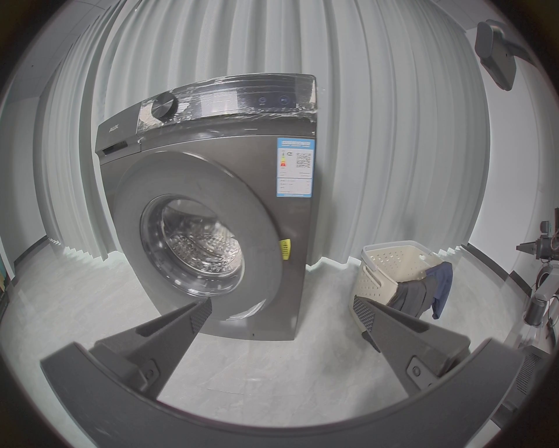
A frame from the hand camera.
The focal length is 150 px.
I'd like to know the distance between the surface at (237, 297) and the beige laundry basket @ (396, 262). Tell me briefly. Just about 77.0cm.
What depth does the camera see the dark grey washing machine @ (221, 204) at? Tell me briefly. Its depth is about 26.3cm.
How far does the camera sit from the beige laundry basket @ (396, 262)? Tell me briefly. 64.8cm.
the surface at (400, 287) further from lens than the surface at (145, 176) yes
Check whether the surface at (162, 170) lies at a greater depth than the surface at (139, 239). no
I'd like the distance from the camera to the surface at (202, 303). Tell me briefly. It's about 8.8cm away.
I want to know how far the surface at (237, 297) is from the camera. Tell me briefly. The camera is 36.2cm from the surface at (237, 297).
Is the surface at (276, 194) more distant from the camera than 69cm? no
